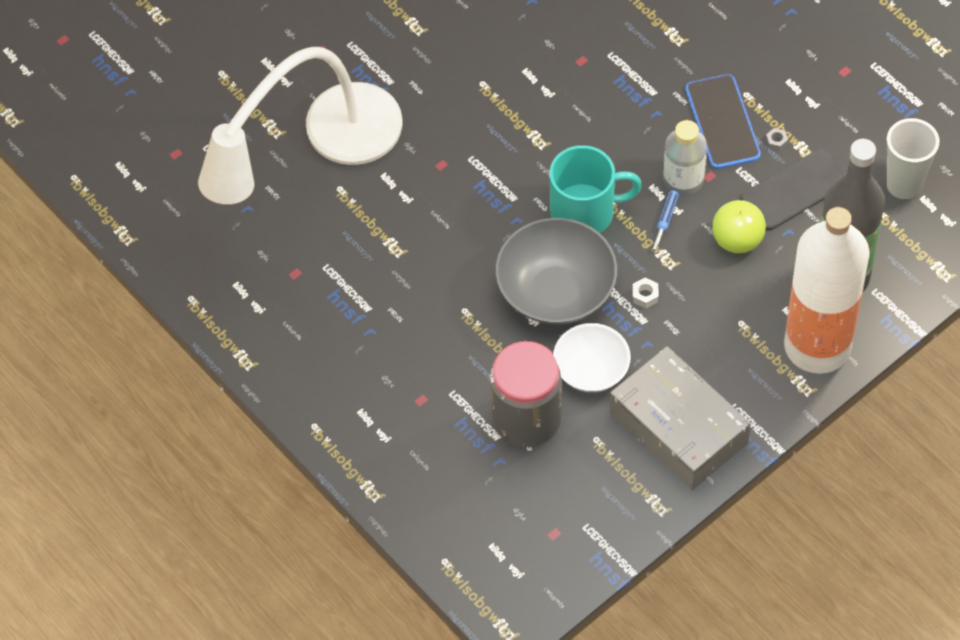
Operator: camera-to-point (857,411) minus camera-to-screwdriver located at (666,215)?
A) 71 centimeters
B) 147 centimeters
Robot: A) 71 centimeters
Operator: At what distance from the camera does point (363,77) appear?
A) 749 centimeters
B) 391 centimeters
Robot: B) 391 centimeters
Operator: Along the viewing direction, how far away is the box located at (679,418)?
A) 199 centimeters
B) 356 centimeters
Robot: B) 356 centimeters
